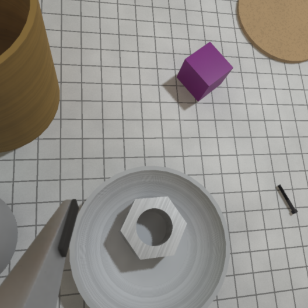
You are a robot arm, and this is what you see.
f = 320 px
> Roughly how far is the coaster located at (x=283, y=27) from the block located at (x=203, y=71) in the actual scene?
120 millimetres.
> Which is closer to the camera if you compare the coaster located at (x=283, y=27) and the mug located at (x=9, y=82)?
The mug.
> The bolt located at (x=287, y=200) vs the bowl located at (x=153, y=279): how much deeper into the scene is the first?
34 millimetres.
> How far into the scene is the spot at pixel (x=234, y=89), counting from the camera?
279 millimetres.
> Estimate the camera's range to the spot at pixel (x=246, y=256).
240 millimetres.
